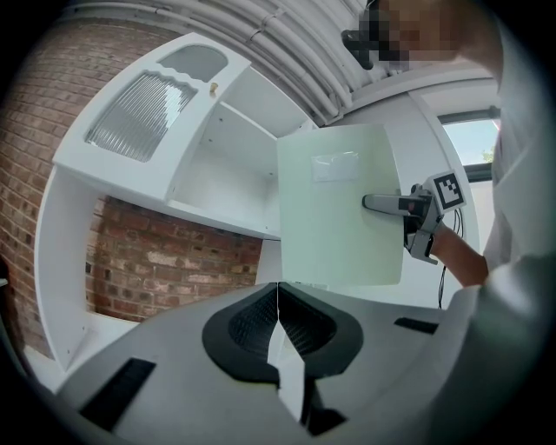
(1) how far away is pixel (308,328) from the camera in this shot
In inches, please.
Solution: 2.5 in.
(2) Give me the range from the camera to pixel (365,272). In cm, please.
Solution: 20.8 cm.
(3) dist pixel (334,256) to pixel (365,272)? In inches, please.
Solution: 2.6 in.
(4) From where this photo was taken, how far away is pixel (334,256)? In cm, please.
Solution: 23.3 cm.
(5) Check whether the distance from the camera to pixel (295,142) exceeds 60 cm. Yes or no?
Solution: No.
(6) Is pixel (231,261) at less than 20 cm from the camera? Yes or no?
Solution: No.
